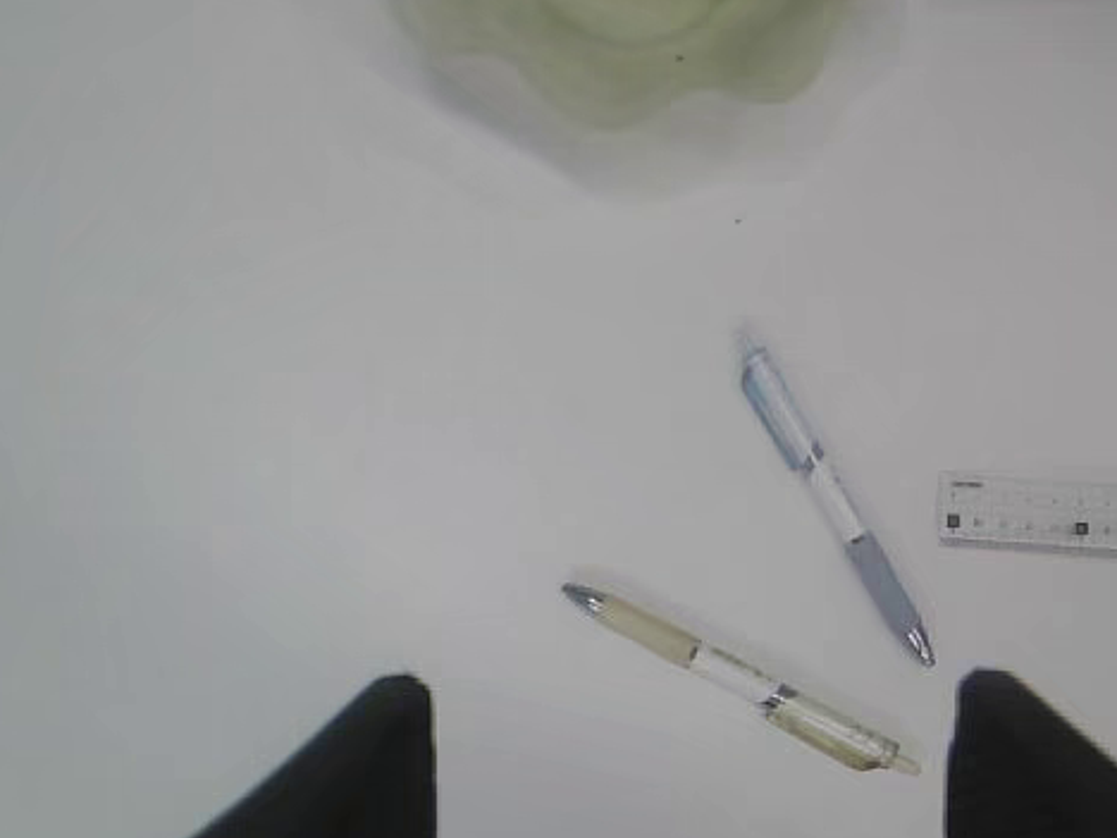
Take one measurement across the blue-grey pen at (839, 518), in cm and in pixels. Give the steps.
Real size ~ 14.5 cm
Opposite edges: (740, 345), (925, 666)
Apparent size = sqrt((925 - 740)**2 + (666 - 345)**2) = 370 px
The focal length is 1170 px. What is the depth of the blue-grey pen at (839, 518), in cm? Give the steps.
Distance = focal length * real size / apparent size = 1170 * 14.5 / 370 = 45.9 cm
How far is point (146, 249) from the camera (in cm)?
45.8
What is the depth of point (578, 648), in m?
0.448
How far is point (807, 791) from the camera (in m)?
0.447
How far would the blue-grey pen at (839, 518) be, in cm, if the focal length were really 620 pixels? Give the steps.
Distance = focal length * real size / apparent size = 620 * 14.5 / 370 = 24.3 cm
